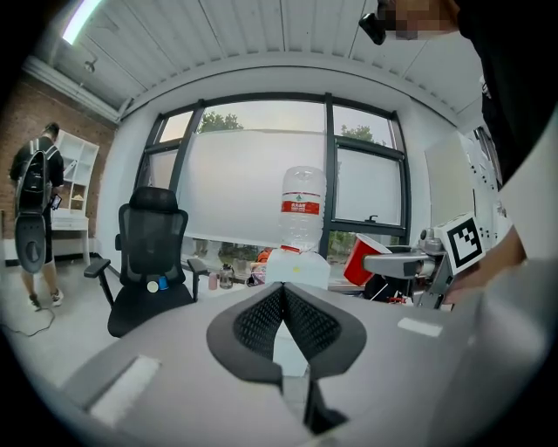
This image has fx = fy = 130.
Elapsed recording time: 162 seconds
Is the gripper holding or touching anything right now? No, it doesn't appear to be holding anything.
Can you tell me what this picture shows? It's a wide-angle view of a bright workspace with large windows, a water bottle on a dispenser, a black office chair, a person standing on the left and someone close by on the right, with dark gripper jaws in the foreground.
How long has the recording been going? It has been going for 162 seconds.
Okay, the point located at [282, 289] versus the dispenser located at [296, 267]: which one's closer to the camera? The point.
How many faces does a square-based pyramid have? A square-based pyramid has five faces.
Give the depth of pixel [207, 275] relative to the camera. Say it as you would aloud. Forty-six inches.
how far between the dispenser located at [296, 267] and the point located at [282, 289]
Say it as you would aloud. Nineteen inches.
